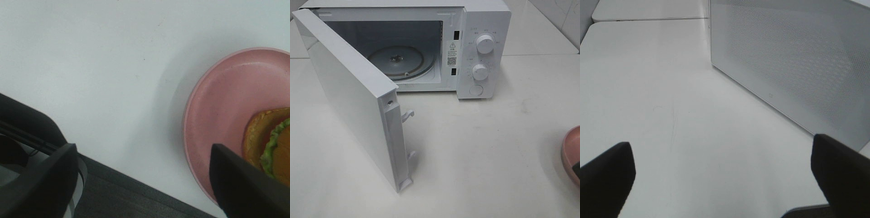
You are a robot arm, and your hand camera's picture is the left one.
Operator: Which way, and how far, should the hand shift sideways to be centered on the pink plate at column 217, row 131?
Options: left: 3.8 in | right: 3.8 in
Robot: right: 3.8 in
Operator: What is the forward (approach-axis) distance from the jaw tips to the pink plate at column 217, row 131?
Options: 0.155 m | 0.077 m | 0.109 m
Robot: 0.155 m
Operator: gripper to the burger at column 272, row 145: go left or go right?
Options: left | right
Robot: right
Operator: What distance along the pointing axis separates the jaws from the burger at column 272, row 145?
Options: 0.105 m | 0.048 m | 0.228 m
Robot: 0.105 m
